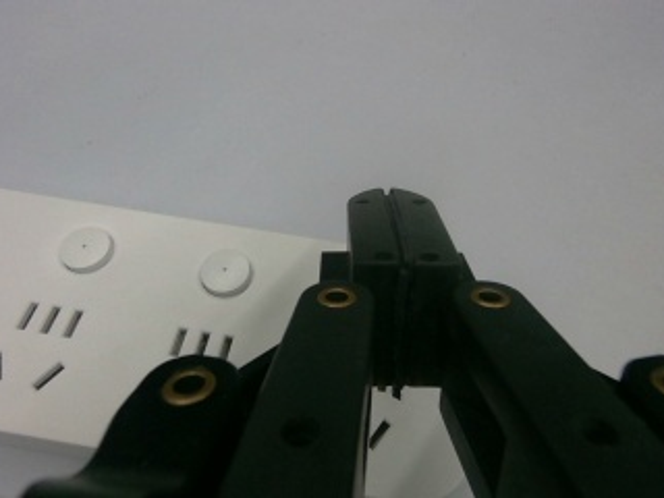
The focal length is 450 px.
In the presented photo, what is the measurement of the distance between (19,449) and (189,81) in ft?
0.55

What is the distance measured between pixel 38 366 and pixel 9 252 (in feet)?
0.13

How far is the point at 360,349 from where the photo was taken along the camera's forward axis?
6.5cm

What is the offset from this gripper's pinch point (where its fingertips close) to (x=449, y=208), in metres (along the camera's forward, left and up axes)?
(0.080, -0.039, 0.012)

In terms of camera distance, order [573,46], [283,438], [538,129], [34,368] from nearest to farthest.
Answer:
[283,438], [34,368], [538,129], [573,46]

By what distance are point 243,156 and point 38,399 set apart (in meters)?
0.12

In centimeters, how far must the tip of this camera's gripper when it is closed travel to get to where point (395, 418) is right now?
4.8

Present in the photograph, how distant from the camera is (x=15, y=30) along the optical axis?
242 millimetres

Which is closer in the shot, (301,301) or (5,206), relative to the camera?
(301,301)

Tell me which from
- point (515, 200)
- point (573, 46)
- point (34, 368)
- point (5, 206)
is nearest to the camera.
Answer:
point (34, 368)

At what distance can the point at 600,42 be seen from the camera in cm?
25.2

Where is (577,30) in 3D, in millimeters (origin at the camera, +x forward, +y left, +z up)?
(258, -146, 130)

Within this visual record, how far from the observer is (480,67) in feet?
0.78

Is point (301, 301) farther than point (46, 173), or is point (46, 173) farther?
point (46, 173)

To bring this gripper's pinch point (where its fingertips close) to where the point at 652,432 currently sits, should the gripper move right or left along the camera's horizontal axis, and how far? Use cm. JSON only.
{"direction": "right", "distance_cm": 3.0}

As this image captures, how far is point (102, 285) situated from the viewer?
0.435ft

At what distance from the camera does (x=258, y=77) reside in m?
0.23

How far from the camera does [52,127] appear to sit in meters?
0.21

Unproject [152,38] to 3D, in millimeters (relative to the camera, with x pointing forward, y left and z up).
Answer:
(241, 94, 111)

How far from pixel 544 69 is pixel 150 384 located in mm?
252

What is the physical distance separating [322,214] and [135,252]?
0.07 metres

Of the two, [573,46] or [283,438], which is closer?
[283,438]

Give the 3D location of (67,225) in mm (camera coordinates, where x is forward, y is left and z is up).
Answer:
(143, 82, 7)

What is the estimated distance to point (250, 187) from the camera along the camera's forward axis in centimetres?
19.1

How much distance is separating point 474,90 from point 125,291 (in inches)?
7.38

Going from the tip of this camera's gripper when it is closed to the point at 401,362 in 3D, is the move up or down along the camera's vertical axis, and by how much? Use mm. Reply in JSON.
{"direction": "down", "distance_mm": 26}

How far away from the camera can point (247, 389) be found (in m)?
0.07
